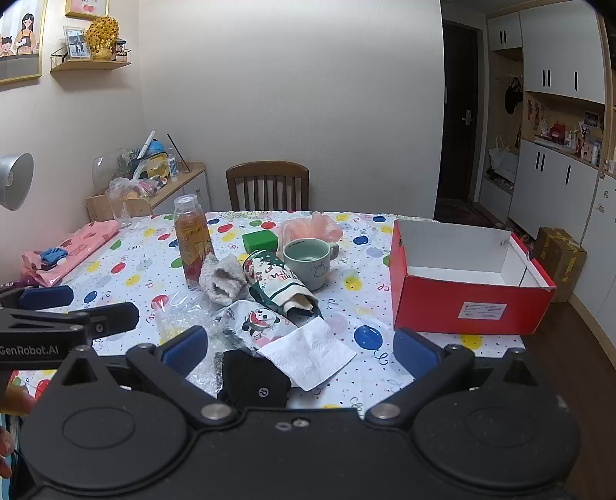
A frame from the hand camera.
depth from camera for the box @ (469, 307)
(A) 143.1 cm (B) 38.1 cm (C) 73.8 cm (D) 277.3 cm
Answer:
(B) 38.1 cm
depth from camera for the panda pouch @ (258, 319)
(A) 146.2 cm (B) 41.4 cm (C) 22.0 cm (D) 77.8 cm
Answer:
(B) 41.4 cm
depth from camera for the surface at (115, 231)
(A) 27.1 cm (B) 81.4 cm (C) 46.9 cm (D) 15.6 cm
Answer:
(B) 81.4 cm
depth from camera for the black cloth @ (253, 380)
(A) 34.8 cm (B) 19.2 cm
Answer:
(A) 34.8 cm
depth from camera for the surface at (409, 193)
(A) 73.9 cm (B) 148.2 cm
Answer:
(B) 148.2 cm
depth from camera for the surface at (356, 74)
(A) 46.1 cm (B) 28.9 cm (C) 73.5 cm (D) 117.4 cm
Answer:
(D) 117.4 cm
